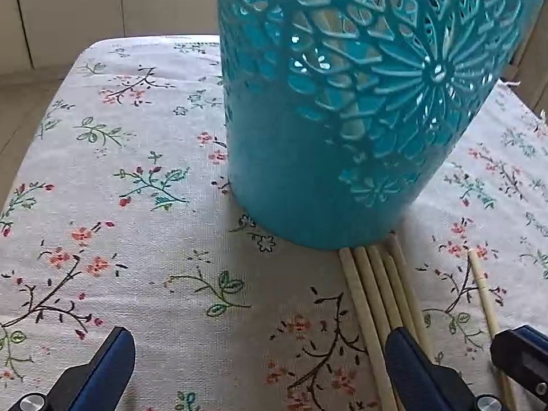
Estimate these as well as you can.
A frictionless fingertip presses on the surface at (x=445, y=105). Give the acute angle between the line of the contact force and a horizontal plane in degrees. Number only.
3

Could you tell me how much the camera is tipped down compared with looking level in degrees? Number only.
48

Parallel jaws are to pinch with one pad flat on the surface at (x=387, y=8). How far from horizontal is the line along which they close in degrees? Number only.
4

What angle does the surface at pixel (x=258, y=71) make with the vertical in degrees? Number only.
4

